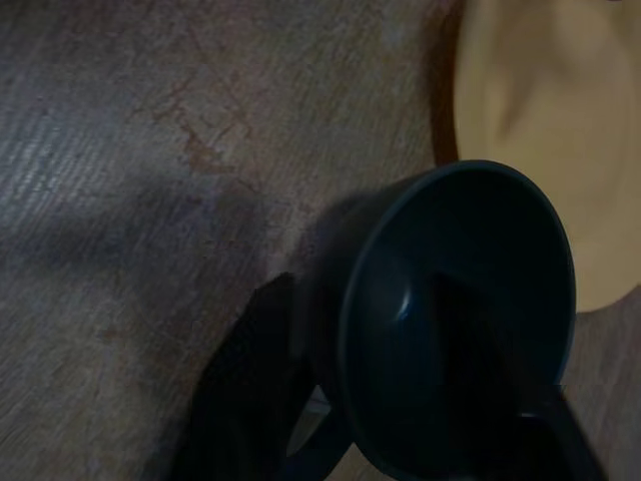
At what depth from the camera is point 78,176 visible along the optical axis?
0.425ft

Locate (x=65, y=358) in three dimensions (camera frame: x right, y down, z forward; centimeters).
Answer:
(-8.1, 3.9, 12.8)

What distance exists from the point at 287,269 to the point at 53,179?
85 mm

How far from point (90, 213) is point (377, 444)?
111 mm

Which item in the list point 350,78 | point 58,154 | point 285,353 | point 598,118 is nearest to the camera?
point 285,353

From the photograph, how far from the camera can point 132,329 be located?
0.137 metres

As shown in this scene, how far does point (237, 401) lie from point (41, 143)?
0.360 feet

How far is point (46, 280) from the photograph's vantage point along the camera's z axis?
0.126 m

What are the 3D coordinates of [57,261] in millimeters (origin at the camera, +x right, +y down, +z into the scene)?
(-83, 8, 127)

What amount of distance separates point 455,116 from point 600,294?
0.454 feet

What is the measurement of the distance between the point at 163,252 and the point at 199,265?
0.013m

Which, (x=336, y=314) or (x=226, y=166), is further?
(x=226, y=166)

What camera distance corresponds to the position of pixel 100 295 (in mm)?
133

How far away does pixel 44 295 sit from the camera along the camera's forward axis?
0.412 feet

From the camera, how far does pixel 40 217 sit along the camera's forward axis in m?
0.125

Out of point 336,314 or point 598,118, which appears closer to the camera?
point 336,314

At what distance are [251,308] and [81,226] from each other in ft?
0.254

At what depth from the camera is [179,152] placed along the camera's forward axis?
0.471ft

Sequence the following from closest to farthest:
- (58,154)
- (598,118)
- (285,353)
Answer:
1. (285,353)
2. (58,154)
3. (598,118)

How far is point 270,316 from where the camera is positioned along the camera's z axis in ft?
0.272

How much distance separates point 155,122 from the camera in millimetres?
140

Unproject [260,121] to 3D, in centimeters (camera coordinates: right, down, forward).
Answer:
(-2.3, -4.4, 15.7)
